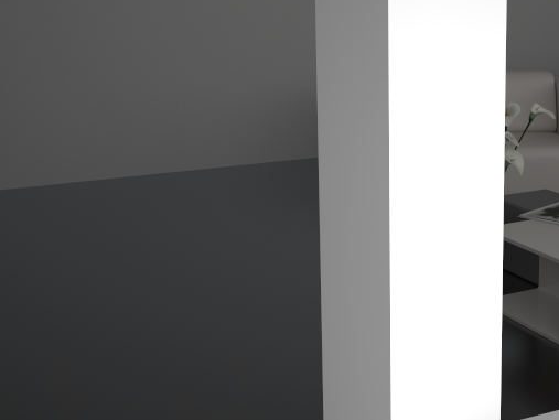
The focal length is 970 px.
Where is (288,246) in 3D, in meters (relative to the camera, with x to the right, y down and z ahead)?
(0.05, 0.17, 4.74)

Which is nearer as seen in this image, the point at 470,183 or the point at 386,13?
the point at 386,13

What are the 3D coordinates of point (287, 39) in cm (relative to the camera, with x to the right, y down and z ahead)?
(5, -115, 652)

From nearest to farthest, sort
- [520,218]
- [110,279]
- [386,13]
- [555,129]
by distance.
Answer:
[386,13]
[520,218]
[110,279]
[555,129]

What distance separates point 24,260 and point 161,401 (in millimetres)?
1758

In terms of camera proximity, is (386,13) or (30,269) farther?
(30,269)

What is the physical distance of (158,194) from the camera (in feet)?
19.2

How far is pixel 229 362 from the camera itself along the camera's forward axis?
343cm

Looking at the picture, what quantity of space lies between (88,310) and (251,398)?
110cm

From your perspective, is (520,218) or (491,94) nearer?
(491,94)

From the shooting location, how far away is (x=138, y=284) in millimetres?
4275

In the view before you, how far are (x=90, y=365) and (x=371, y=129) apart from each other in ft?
9.90

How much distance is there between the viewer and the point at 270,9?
6432mm

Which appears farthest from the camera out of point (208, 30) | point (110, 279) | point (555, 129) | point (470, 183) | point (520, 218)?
point (208, 30)

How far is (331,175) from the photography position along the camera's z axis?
652mm

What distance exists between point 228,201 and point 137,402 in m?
2.58

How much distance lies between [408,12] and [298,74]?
6.11 m

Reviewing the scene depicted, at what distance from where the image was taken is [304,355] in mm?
3454

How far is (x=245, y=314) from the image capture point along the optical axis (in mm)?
3870

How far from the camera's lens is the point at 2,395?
327 cm

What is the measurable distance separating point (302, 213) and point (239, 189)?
0.72m

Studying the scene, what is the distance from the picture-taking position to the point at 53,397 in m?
3.23

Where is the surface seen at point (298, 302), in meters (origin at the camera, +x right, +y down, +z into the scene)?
(0.08, 0.37, 3.97)
